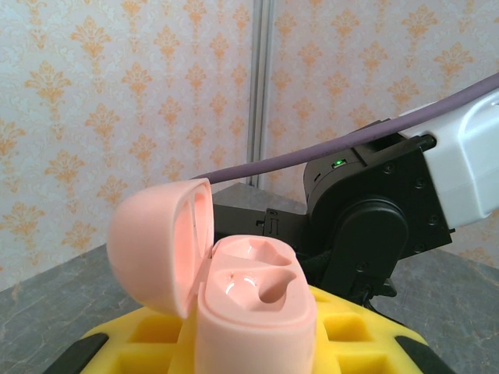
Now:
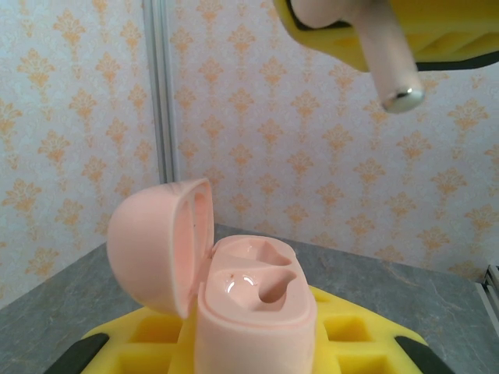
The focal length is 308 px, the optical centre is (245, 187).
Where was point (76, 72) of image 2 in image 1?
[194, 47]
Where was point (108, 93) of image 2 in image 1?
[216, 69]
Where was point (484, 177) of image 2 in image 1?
out of view
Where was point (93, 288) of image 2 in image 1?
hidden
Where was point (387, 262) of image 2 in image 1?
[474, 262]
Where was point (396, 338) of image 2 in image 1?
on the gripper
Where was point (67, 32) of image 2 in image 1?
[192, 12]
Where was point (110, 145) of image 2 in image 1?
[211, 116]
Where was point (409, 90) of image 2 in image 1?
moved
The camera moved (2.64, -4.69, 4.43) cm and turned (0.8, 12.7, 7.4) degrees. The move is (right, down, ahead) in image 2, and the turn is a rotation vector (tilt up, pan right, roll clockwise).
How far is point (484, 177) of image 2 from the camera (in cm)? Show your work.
Match in image 1: out of view, so can't triangulate
Estimated depth ≈ 54.7 cm
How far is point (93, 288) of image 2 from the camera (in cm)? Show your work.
Match in image 1: hidden, so can't triangulate
Estimated depth ≈ 51.6 cm
